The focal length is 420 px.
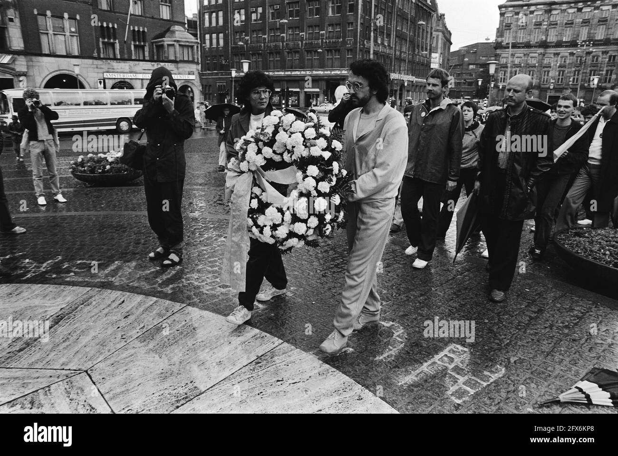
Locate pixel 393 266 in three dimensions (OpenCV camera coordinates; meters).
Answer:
(1.09, 0.50, 5.43)

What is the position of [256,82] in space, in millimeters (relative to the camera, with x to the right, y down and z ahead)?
(-481, -1328, 3861)

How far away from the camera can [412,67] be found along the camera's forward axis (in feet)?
257

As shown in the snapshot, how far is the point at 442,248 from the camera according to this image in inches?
244

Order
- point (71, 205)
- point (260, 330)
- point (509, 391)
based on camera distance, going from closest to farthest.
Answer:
point (509, 391)
point (260, 330)
point (71, 205)

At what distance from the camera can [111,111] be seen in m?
26.8

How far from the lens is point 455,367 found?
3314 mm

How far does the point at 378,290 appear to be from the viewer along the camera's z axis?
473 cm

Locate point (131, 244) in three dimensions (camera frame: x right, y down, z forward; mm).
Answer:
(-2554, 233, 6082)

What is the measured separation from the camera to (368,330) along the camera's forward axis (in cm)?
388

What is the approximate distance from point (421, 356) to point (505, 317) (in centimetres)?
125

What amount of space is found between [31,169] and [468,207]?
43.2ft

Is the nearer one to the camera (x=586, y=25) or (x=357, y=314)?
(x=357, y=314)

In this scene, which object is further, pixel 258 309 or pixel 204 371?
pixel 258 309

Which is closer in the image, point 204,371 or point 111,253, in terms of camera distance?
point 204,371

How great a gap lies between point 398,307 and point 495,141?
2.04m

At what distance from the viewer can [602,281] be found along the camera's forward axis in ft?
15.3

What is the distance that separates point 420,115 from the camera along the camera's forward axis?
5.62m

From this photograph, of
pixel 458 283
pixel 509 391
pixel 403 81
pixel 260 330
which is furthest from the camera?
pixel 403 81

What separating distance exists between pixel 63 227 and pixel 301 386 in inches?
222

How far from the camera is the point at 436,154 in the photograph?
206 inches

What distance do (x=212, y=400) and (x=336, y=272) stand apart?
8.57 ft

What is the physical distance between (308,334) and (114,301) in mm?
2030
